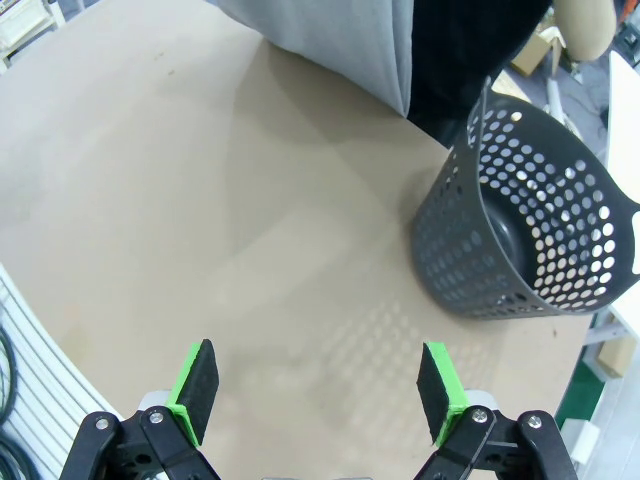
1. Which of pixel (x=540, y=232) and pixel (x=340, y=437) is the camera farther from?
pixel (x=540, y=232)
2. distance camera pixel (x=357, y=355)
around 42 cm
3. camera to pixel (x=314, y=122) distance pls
around 52 cm
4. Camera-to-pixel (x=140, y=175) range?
around 45 cm
